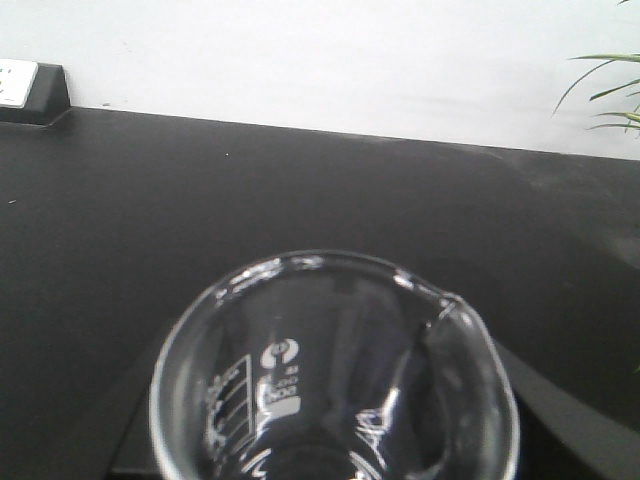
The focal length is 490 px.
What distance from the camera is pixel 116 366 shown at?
409mm

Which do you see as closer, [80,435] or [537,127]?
[80,435]

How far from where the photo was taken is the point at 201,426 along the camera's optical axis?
0.315 feet

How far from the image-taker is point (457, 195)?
2.375 ft

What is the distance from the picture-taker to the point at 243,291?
11.0 centimetres

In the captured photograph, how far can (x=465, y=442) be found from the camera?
9.3 centimetres

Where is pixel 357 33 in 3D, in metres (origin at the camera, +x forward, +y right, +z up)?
(0.787, 0.063, 0.300)

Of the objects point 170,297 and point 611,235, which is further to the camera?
point 611,235

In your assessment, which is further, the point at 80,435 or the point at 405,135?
the point at 405,135

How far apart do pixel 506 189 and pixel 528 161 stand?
0.453 feet

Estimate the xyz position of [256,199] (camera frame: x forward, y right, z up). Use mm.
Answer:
(653, -81, 31)

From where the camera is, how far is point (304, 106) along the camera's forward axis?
85.3cm

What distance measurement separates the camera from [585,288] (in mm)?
567

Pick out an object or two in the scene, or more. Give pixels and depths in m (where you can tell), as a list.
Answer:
- matte-black benchtop (201, 180): 0.681 m
- clear glass beaker (330, 380)

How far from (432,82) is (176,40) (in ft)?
1.379

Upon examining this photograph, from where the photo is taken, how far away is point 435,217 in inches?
26.20

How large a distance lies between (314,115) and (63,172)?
404 millimetres

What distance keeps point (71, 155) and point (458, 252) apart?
0.542 m
